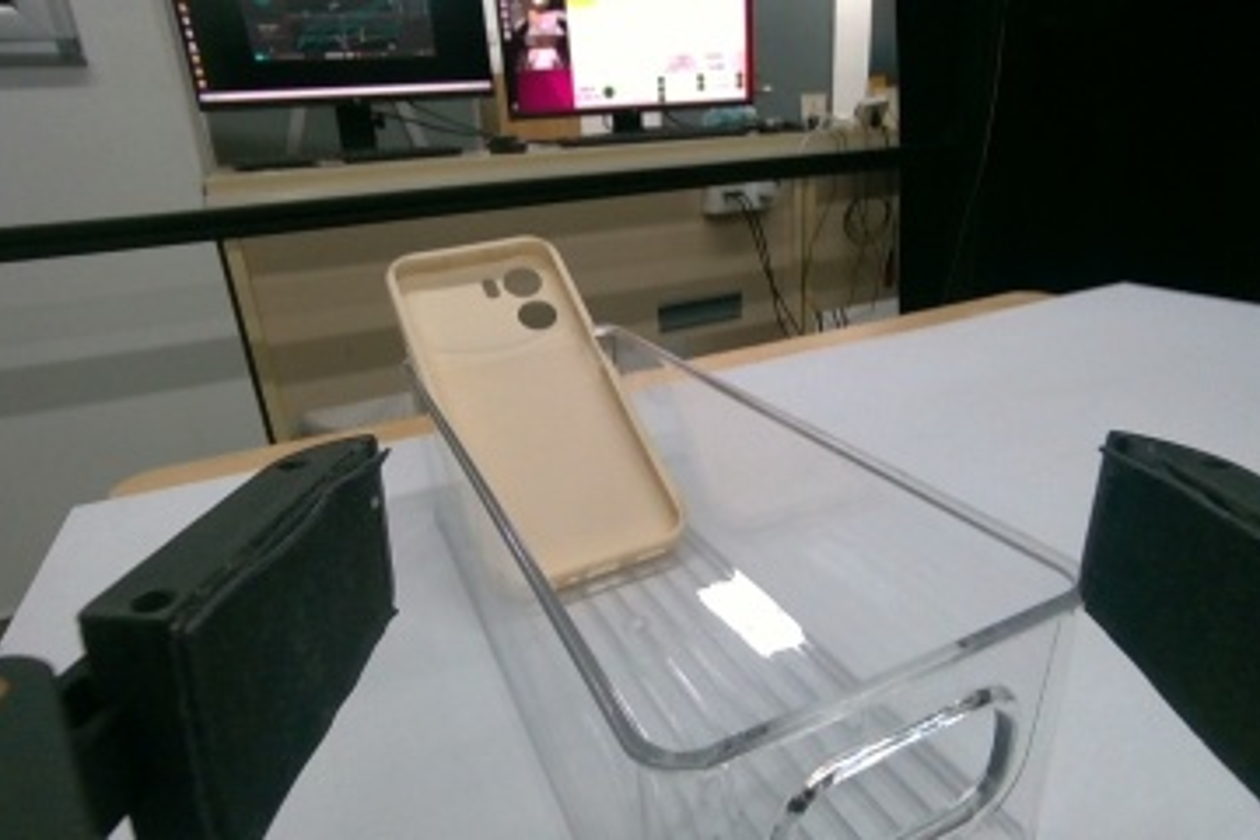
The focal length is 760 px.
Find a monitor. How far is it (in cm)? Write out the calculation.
Pixel: (621, 61)
Endpoints: (502, 64), (750, 64)
Size in pixels = 750 - 502 = 248 px
True size: about 61.9 cm
Distance = focal length * true size / size in pixels = 760 * 61.9 / 248 = 189.7 cm
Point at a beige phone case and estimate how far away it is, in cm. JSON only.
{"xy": [519, 379], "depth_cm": 33.0}
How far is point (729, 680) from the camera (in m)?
0.233
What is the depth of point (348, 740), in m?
0.225
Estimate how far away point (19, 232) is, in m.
0.895
